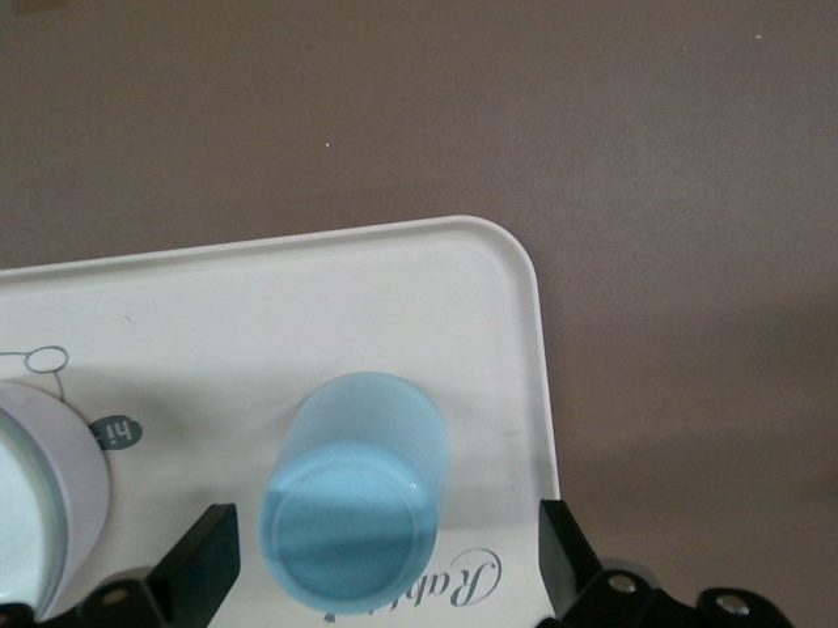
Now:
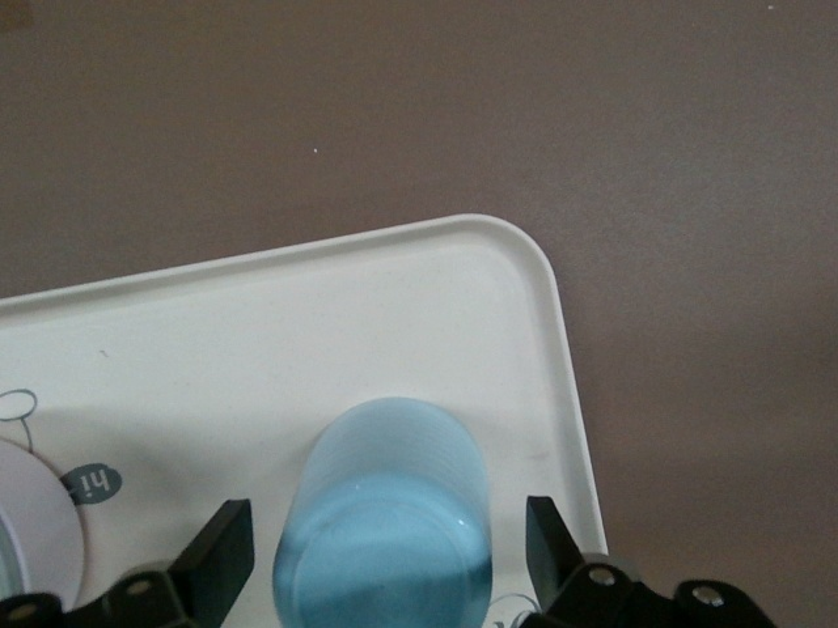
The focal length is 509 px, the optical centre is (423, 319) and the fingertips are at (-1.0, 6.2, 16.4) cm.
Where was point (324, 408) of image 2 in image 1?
[313, 377]
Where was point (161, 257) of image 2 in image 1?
[183, 235]
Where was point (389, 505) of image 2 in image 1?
[357, 468]
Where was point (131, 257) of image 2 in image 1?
[155, 234]
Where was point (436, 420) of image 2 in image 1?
[408, 397]
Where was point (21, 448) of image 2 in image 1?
[54, 397]
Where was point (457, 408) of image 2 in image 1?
[433, 387]
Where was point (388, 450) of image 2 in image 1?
[361, 422]
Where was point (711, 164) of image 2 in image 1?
[690, 180]
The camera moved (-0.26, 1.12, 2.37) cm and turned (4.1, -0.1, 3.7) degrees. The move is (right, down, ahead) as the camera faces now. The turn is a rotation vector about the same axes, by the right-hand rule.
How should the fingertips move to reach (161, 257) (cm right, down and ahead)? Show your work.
Same point in image 1: (183, 235)
Lens distortion: small
Corrected for the turn = (183, 235) rotated by (-4.1, 0.1, -3.7) degrees = (182, 288)
Disparity in y = 288 - 257 = 31 px
Pixels from centre = 288 - 319 = -31 px
Depth = (focal length · move down - pixels from centre · move ahead) / disparity = (509 · 1.12 - (-31) · 2.37) / 31 = (570.08 - (-73.47)) / 31 = 643.55 / 31 = 20.8 cm
Right of the camera = (x - centre x) · depth / focal length = (161 - 423) · 20.8 / 509 = -10.7 cm
Down from the camera = (y - centre y) · depth / focal length = (257 - 319) · 20.8 / 509 = -2.5 cm
Offset = (right, down, depth) - fingertips = (-10.7, -2.5, 20.8) - (-1.0, 6.2, 16.4) = (-9.7, -8.7, 4.4) cm
If I closed now, would that point be between the fingertips? no
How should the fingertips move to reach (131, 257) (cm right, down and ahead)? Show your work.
Same point in image 1: (155, 234)
Lens distortion: small
Corrected for the turn = (155, 234) rotated by (-4.1, 0.1, -3.7) degrees = (155, 288)
Disparity in y = 288 - 257 = 31 px
Pixels from centre = 288 - 319 = -31 px
Depth = (focal length · move down - pixels from centre · move ahead) / disparity = (509 · 1.12 - (-31) · 2.37) / 31 = (570.08 - (-73.47)) / 31 = 643.55 / 31 = 20.8 cm
Right of the camera = (x - centre x) · depth / focal length = (131 - 423) · 20.8 / 509 = -11.9 cm
Down from the camera = (y - centre y) · depth / focal length = (257 - 319) · 20.8 / 509 = -2.5 cm
Offset = (right, down, depth) - fingertips = (-11.9, -2.5, 20.8) - (-1.0, 6.2, 16.4) = (-10.9, -8.7, 4.4) cm
If I closed now, would that point be between the fingertips? no
